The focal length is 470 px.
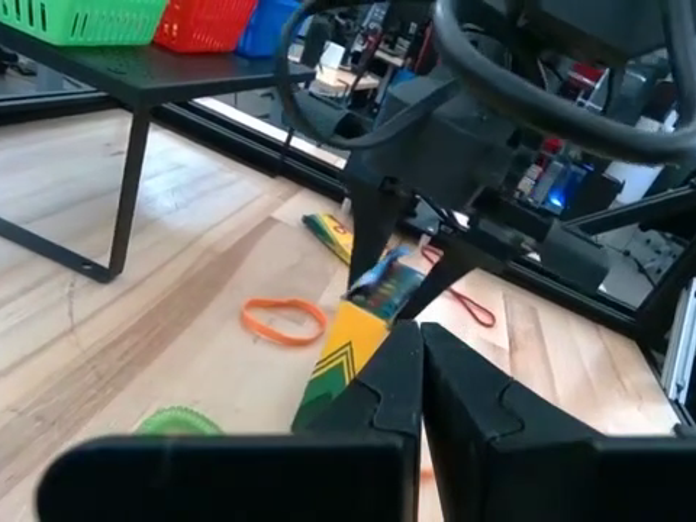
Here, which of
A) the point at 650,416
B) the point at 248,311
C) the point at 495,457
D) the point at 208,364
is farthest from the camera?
the point at 650,416

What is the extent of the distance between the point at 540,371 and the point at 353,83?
170.2 cm

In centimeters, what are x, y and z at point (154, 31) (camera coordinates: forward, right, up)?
(33.3, -13.3, 15.9)

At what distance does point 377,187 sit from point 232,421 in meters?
0.154

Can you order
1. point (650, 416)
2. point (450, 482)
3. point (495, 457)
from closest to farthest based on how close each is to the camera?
point (495, 457)
point (450, 482)
point (650, 416)

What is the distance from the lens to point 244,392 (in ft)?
0.949

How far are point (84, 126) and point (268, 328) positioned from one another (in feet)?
1.144

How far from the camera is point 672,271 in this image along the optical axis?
1.800ft

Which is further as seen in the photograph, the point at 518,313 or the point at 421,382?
the point at 518,313

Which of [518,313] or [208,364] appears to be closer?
[208,364]

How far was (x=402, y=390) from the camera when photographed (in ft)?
0.232

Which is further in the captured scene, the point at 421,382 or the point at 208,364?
the point at 208,364

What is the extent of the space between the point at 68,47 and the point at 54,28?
0.017 metres

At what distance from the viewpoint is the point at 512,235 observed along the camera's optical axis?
0.748 feet

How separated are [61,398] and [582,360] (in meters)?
0.464

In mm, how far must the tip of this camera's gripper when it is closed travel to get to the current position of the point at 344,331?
130

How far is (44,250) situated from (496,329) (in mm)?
394

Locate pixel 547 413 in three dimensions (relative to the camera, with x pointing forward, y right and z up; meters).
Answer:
(0.062, 0.027, -0.021)

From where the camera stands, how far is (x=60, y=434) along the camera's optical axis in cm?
22.9

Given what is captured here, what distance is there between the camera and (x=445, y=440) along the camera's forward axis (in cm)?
7.7

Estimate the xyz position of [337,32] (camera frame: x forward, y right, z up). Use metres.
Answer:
(2.015, -0.044, 0.976)

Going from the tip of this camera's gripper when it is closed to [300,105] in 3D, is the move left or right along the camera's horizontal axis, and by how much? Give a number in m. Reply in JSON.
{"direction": "left", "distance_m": 0.041}

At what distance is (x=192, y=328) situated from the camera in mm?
320

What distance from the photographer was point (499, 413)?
6.2 centimetres

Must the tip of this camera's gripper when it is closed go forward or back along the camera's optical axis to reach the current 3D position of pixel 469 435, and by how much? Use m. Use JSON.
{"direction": "back", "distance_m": 0.044}

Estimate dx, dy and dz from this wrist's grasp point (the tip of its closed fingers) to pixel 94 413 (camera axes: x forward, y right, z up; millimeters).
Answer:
(135, -145, -57)

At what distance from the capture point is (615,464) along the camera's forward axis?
3.3cm
